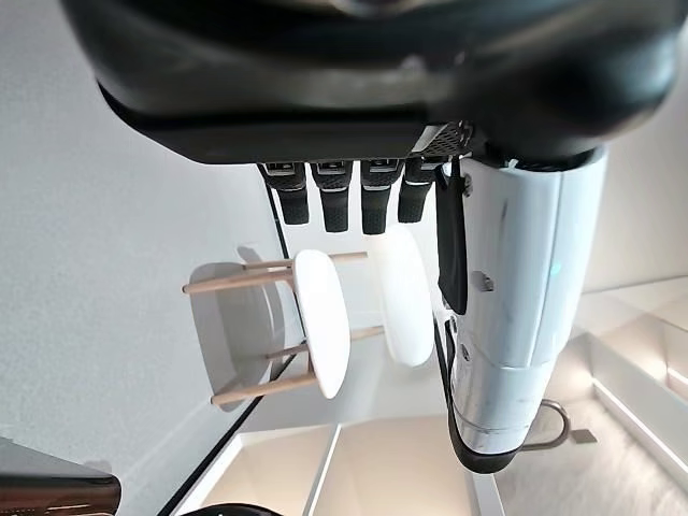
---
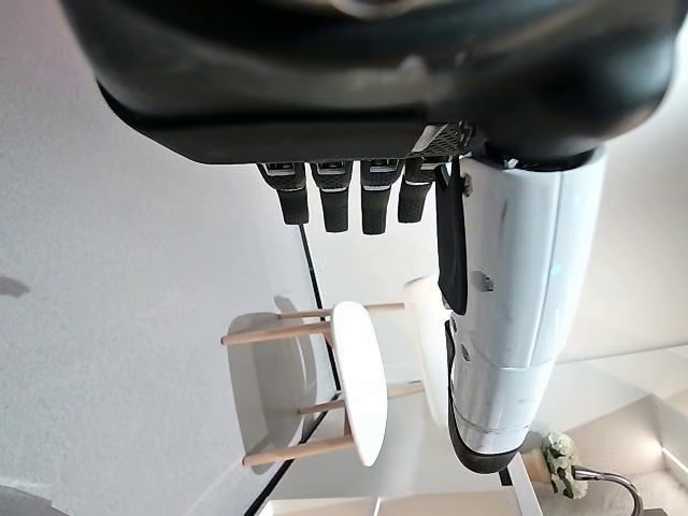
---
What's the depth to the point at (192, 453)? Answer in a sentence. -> From the lens, the point at (192, 453) is about 28 in away.
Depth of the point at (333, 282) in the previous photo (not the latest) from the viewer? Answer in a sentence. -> The estimated depth of the point at (333, 282) in the previous photo (not the latest) from the camera is 40 in.
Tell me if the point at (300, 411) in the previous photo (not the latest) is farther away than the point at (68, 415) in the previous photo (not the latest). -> Yep
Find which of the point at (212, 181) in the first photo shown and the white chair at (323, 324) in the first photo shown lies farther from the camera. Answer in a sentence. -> Between the white chair at (323, 324) in the first photo shown and the point at (212, 181) in the first photo shown, the one that lies farther from the camera is the point at (212, 181) in the first photo shown.
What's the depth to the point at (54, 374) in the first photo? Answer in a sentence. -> Measured from the camera, the point at (54, 374) in the first photo is 22 in away.
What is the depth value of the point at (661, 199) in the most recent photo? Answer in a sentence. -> In camera coordinates, the point at (661, 199) in the most recent photo has a depth of 45 in.
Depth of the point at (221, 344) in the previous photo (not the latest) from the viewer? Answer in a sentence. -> The camera sees the point at (221, 344) in the previous photo (not the latest) at a depth of 39 in.
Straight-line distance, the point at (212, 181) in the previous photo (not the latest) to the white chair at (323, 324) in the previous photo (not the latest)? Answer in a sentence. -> The point at (212, 181) in the previous photo (not the latest) and the white chair at (323, 324) in the previous photo (not the latest) are 24 in apart.
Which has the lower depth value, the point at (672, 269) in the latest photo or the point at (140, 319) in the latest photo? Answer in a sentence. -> Looking at the point at (672, 269) in the latest photo and the point at (140, 319) in the latest photo, the camera sits closer to the point at (140, 319) in the latest photo.
